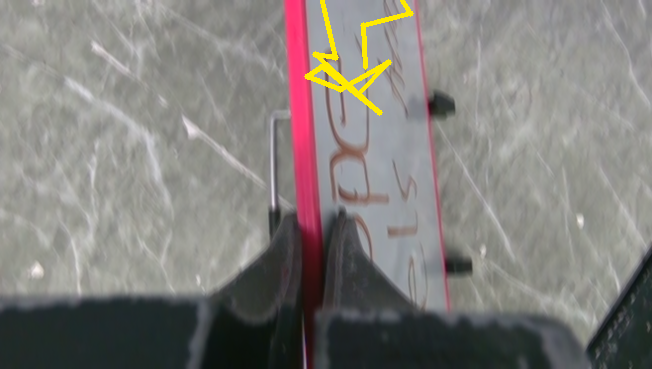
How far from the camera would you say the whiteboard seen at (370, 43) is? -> 21.7 cm
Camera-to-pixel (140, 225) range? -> 38.6 cm
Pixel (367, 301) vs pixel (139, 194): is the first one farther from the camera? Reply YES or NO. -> NO
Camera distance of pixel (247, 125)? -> 40.4 cm
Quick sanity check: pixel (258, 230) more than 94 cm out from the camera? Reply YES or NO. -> NO
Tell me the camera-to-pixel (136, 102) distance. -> 39.9 cm
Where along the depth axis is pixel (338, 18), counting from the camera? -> 17.1 cm
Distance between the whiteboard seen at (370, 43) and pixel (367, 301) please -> 16.9 cm
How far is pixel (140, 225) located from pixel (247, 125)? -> 13.1 cm
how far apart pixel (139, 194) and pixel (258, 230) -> 11.2 cm
